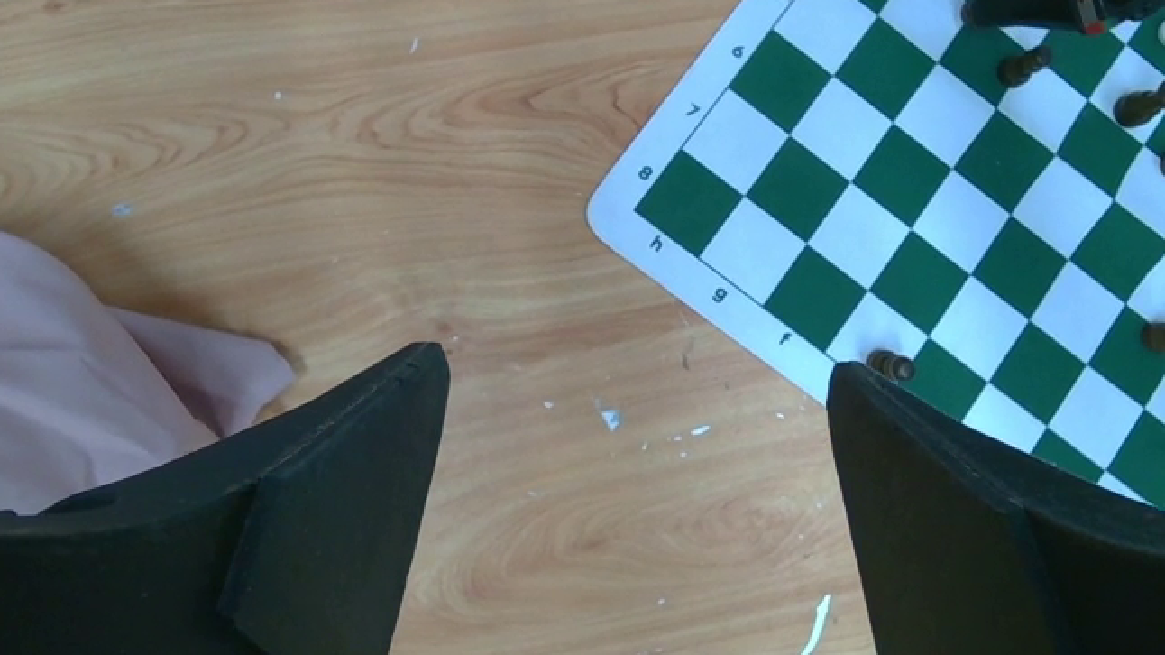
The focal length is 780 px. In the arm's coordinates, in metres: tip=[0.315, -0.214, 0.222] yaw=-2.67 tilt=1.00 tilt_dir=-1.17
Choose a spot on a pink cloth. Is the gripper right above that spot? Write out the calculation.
Pink cloth: at (36, 392)
Spot straight below the gripper: (587, 368)
Error right in the picture ≈ -0.181 m
Error up in the picture ≈ -0.012 m
Picture right, in the arm's axes = (cos(yaw), sin(yaw)) = (cos(-2.67), sin(-2.67)) = (-0.891, -0.454)
Picture up, in the arm's axes = (-sin(yaw), cos(yaw)) = (0.454, -0.891)
Move = error right * picture right + error up * picture up = -0.181 * (-0.891, -0.454) + (-0.012) * (0.454, -0.891) = (0.156, 0.093) m
New position = tip + move = (0.315, -0.214) + (0.156, 0.093) = (0.471, -0.121) m
Distance to move = sqrt(0.156^2 + 0.093^2) = 0.182 m
Lined up (within 0.02 m)? 0.182 >= 0.02, so no
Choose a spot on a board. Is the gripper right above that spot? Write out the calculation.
Board: at (870, 202)
Spot straight below the gripper: (587, 368)
Error right in the picture ≈ 0.132 m
Error up in the picture ≈ 0.081 m
Picture right, in the arm's axes = (cos(yaw), sin(yaw)) = (cos(-2.67), sin(-2.67)) = (-0.891, -0.454)
Picture up, in the arm's axes = (-sin(yaw), cos(yaw)) = (0.454, -0.891)
Move = error right * picture right + error up * picture up = 0.132 * (-0.891, -0.454) + 0.081 * (0.454, -0.891) = (-0.081, -0.132) m
New position = tip + move = (0.315, -0.214) + (-0.081, -0.132) = (0.234, -0.346) m
Distance to move = sqrt((-0.081)^2 + (-0.132)^2) = 0.155 m
Lined up (within 0.02 m)? 0.155 >= 0.02, so no
